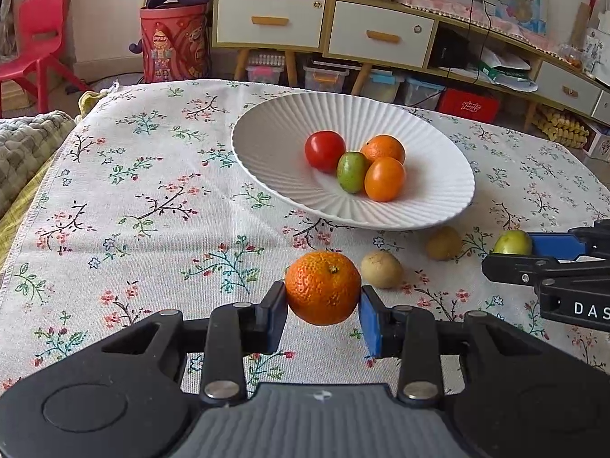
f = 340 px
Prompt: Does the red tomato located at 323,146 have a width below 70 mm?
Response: yes

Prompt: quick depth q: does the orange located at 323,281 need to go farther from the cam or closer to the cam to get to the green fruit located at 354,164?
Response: farther

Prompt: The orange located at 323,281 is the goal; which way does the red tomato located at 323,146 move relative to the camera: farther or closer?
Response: closer

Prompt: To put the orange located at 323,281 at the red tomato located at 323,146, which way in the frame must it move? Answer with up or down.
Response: up

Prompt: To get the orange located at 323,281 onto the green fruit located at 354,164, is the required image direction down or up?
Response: up

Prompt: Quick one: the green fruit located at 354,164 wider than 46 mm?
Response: no

